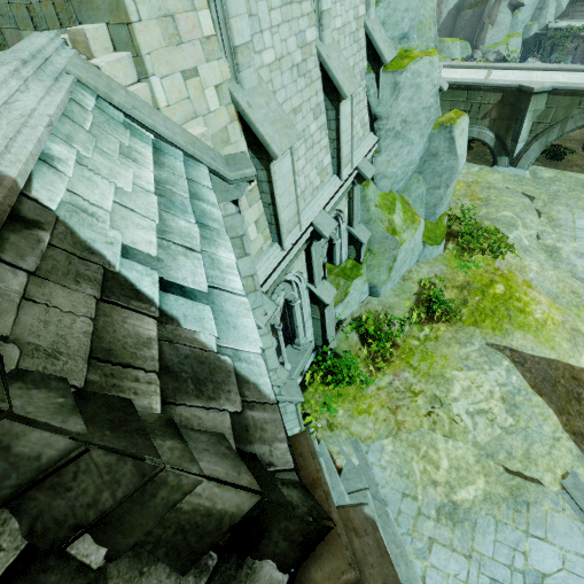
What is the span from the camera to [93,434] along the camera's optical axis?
1455 mm

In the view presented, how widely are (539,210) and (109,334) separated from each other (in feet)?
74.1

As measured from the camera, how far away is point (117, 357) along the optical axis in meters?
1.90

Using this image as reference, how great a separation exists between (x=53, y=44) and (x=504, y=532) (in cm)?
1334

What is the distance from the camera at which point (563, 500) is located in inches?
385

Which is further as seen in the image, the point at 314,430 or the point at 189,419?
the point at 314,430

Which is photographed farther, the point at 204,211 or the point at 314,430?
the point at 314,430

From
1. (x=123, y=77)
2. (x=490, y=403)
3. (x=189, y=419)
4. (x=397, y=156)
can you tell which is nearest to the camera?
(x=189, y=419)

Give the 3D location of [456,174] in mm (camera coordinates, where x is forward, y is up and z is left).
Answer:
(13816, 4580, -6406)

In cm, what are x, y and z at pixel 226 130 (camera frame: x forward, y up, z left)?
(628, 281, 112)

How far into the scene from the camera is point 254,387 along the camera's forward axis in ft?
7.87

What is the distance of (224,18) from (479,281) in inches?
504

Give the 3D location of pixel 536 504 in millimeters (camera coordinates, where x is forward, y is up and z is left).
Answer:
(9821, -5652, -6558)

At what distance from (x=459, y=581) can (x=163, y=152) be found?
11222 mm

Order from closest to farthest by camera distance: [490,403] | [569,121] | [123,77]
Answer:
[123,77] < [490,403] < [569,121]

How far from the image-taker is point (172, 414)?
188 cm

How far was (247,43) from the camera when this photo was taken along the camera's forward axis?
237 inches

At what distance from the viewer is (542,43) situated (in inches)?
1532

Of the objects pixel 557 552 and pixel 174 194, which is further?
pixel 557 552

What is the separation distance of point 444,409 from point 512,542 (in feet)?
11.7

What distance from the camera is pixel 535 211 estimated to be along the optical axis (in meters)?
18.7

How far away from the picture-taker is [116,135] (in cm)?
377

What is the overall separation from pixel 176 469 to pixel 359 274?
41.1 ft
